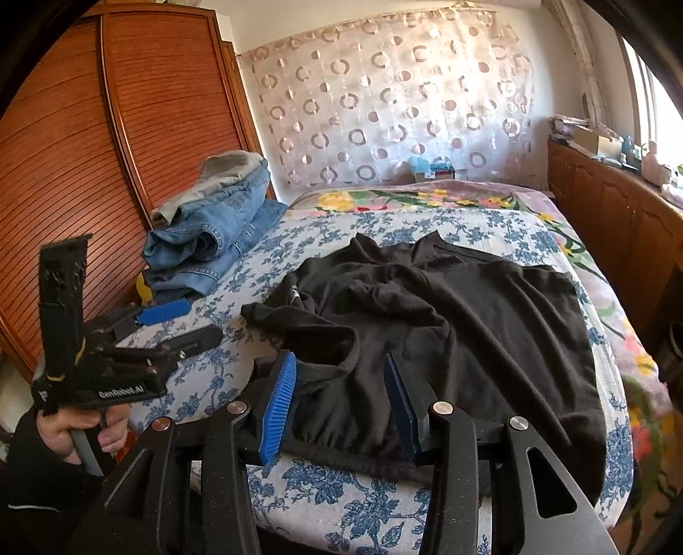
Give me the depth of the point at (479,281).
26.9cm.
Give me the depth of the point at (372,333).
24.3cm.
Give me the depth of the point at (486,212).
40.4cm.
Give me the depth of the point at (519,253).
29.7cm.
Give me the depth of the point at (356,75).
151.3cm.
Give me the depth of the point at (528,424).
6.3cm.
